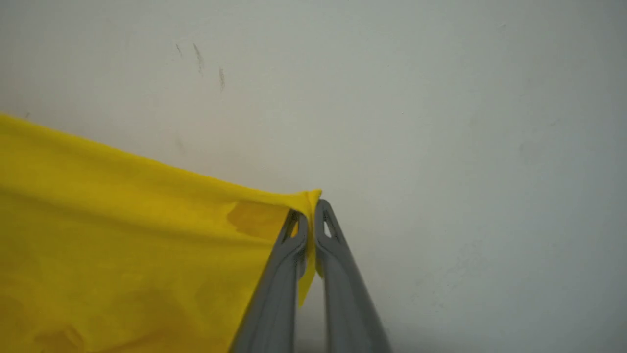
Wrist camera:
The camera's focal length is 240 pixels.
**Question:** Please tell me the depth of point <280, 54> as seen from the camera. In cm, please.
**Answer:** 17.1 cm.

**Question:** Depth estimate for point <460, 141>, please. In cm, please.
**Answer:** 19.6 cm.

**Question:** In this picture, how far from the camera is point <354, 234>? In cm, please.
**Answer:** 24.2 cm.

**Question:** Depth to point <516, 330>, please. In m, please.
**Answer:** 0.311 m.

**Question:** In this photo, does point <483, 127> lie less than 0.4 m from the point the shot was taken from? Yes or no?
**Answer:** Yes.

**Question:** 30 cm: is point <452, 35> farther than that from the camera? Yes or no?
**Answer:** No.

